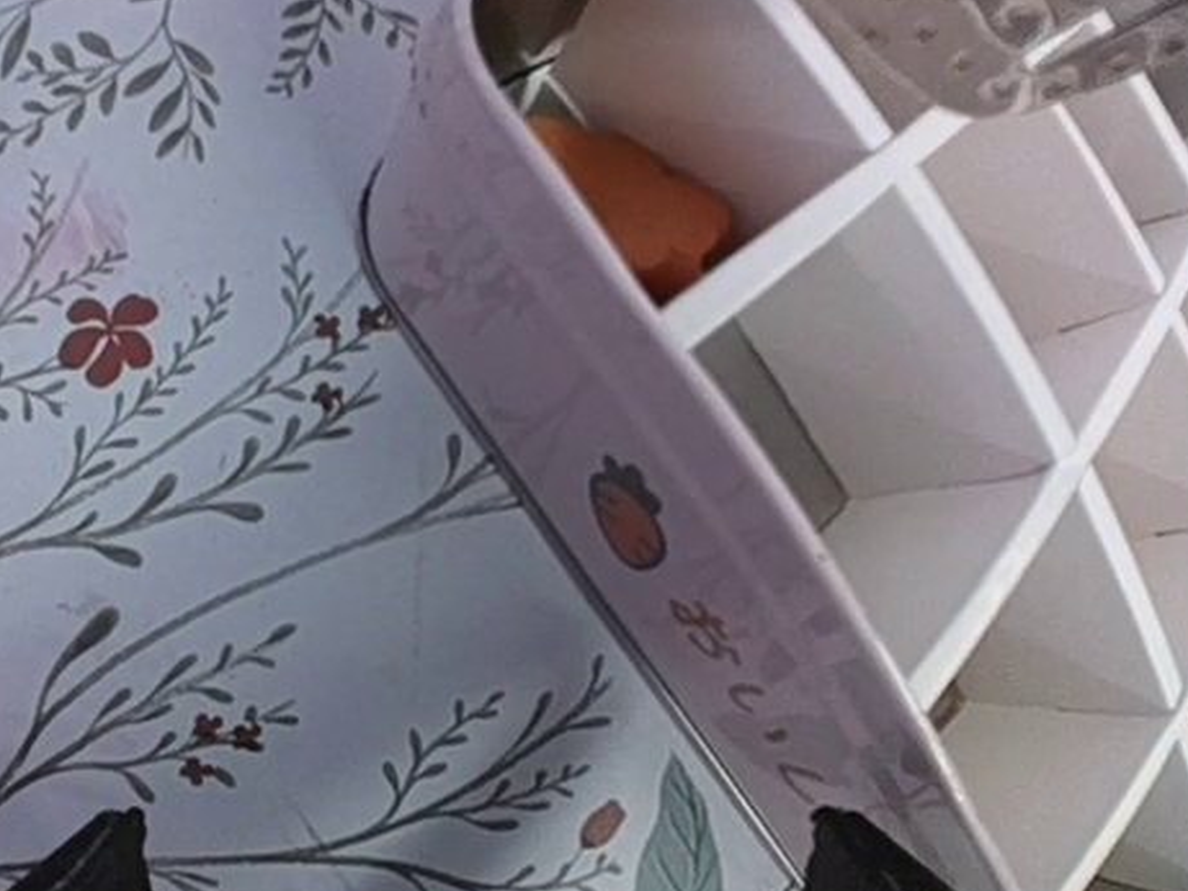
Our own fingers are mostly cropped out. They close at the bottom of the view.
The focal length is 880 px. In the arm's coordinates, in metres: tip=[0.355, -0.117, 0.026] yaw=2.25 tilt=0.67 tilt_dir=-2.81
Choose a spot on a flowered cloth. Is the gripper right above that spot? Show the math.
Flowered cloth: at (50, 464)
Where the gripper would land: (433, 813)
Offset right in the picture ≈ -0.055 m
Offset up in the picture ≈ 0.048 m
Picture right, in the arm's axes = (cos(yaw), sin(yaw)) = (cos(2.25), sin(2.25)) = (-0.628, 0.778)
Picture up, in the arm's axes = (-sin(yaw), cos(yaw)) = (-0.778, -0.628)
Move = offset right × picture right + offset up × picture up = -0.055 × (-0.628, 0.778) + 0.048 × (-0.778, -0.628) = (-0.003, -0.073) m
New position = tip + move = (0.355, -0.117) + (-0.003, -0.073) = (0.352, -0.190) m
Length of the move = √((-0.003)² + (-0.073)²) = 0.073 m
Lined up (within 0.02 m)? 0.073 ≥ 0.02, so no
